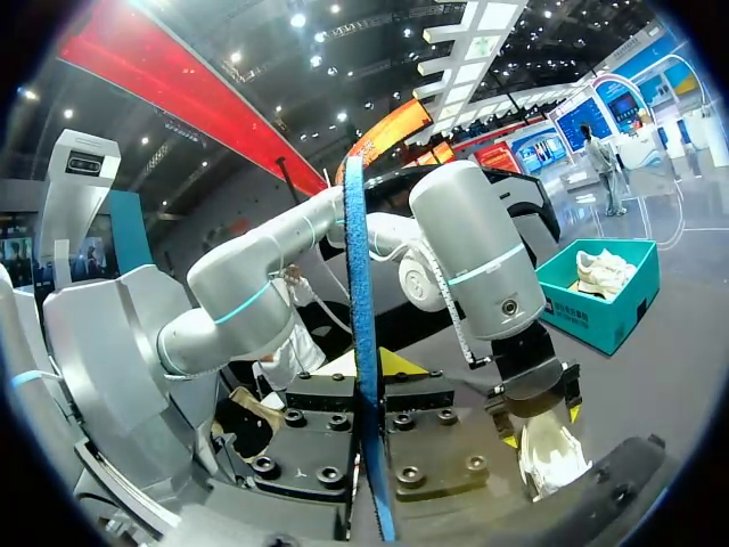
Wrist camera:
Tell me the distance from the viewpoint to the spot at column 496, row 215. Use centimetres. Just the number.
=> 21.0
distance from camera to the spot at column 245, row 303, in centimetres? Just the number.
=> 31.5
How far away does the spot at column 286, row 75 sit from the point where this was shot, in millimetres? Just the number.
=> 4145
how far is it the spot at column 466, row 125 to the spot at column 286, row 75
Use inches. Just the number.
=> 221.5
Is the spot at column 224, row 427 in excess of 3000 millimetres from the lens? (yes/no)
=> no
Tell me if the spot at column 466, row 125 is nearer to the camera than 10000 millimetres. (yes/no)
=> yes
